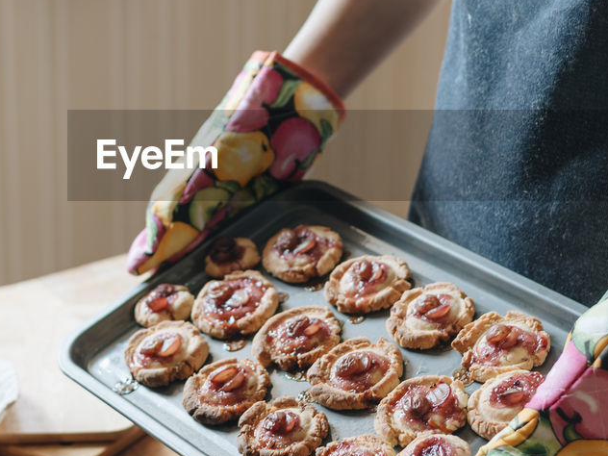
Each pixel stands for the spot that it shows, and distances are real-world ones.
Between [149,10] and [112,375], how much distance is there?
51.0 inches

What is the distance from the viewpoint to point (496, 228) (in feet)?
3.54

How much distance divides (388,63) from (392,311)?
159 cm

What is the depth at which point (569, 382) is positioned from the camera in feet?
2.54

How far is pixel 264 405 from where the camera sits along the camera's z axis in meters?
0.91

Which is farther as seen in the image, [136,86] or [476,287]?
[136,86]

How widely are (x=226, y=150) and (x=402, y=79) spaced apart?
1.54 meters

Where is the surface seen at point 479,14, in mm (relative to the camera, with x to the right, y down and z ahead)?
(159, -193, 1065)

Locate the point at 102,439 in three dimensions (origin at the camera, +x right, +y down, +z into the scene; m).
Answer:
(-0.17, 0.18, 1.02)

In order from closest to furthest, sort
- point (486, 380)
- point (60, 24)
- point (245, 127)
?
point (486, 380)
point (245, 127)
point (60, 24)

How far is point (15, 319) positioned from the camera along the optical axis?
1.21m

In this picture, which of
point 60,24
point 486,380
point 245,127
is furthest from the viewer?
point 60,24

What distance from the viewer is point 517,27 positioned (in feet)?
3.37

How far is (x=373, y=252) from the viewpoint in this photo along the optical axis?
3.60ft

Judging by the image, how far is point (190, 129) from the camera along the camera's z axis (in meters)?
2.34

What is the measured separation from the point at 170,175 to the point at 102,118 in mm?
1129

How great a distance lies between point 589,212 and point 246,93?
329 mm

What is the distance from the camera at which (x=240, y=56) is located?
2330 mm

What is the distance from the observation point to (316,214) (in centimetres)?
115

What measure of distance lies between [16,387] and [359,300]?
0.32 metres

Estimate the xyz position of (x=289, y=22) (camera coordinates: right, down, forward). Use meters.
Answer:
(-0.03, -0.41, 2.37)

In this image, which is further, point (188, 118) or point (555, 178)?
point (188, 118)

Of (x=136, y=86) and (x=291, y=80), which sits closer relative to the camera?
(x=291, y=80)
